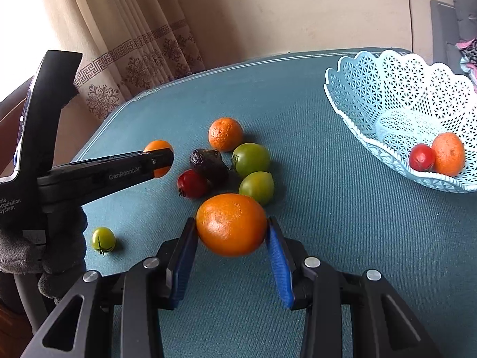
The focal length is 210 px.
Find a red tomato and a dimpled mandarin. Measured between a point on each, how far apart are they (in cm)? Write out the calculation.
Red tomato: pixel (192, 183), depth ≈ 19.6 cm
Dimpled mandarin: pixel (225, 133), depth ≈ 22.4 cm
Gap in the image plane ≈ 6.0 cm
Depth gap = 22.4 − 19.6 = 2.8 cm
Straight-line distance = √(gap in the image plane² + depth gap²) = √(6.0² + 2.8²) = 6.6 cm
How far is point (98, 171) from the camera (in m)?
0.107
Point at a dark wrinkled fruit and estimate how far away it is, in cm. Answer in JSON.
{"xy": [208, 165], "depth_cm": 19.0}
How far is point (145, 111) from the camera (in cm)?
43.5
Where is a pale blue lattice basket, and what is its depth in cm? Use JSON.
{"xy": [352, 101], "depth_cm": 19.1}
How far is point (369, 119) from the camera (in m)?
0.189
